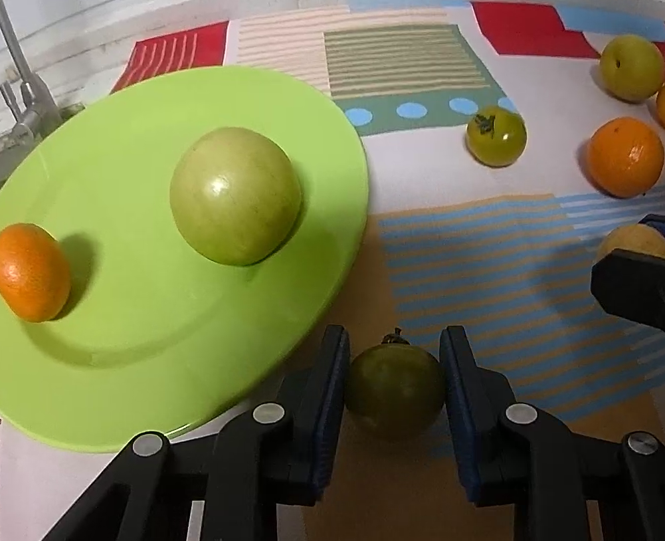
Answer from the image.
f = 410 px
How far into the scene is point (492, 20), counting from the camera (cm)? 27.4 cm.
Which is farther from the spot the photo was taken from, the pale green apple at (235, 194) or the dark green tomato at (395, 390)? The pale green apple, I'd say.
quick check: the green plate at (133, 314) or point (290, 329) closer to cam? That would be point (290, 329).
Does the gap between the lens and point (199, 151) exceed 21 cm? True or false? False.
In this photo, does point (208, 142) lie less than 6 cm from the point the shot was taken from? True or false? False.
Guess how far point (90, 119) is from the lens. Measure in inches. Somewhere near 8.6 in.
